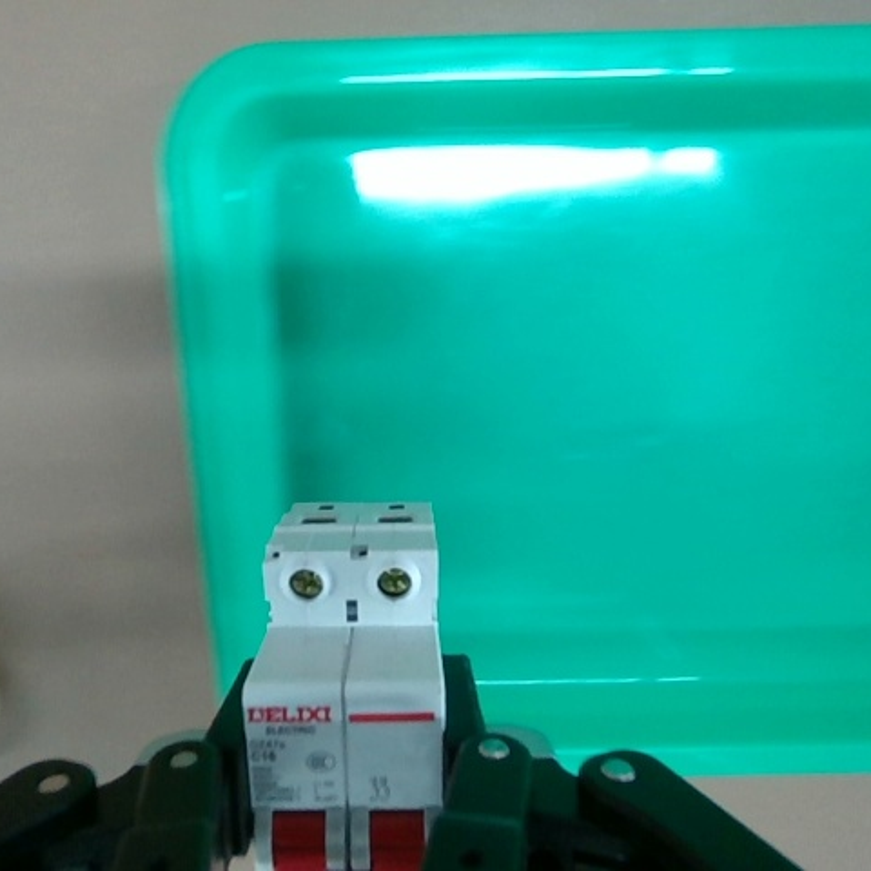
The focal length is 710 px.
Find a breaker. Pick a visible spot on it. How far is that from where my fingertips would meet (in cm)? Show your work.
Where the fingertips would meet: at (355, 694), depth ≈ 16.4 cm
Breaker: at (343, 688), depth ≈ 12.7 cm
Forward = object depth − fingertip depth = 12.7 − 16.4 = -3.7 cm
Right of the fingertips ≈ 0.0 cm
Down from the fingertips ≈ -1.4 cm
Total distance = √(forward² + right² + down²) = √((-3.7)² + 0.0² + (-1.4)²) = 4.0 cm
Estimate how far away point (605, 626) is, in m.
0.289
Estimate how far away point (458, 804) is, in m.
0.098
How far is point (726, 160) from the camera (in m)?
0.237
